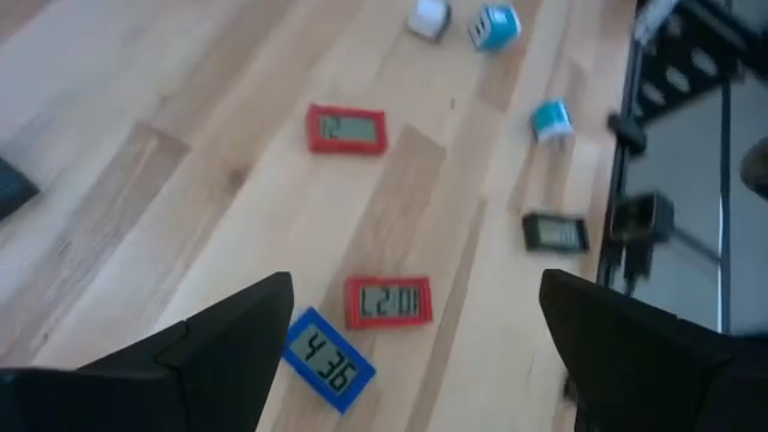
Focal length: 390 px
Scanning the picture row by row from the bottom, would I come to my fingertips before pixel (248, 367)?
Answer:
No.
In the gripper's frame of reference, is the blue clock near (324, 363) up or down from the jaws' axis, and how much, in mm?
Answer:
The gripper should go 119 mm down.
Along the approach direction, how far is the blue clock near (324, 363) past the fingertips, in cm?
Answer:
11.0 cm in the pointing direction.
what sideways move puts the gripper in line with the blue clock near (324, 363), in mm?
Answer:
Approximately 51 mm to the left.
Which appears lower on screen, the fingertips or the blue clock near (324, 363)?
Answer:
In the picture, the blue clock near (324, 363) appears lower than the fingertips.
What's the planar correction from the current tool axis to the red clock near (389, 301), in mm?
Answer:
Shift 9 mm to the left and 97 mm down.
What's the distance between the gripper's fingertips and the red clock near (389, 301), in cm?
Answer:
I estimate 17.9 cm.
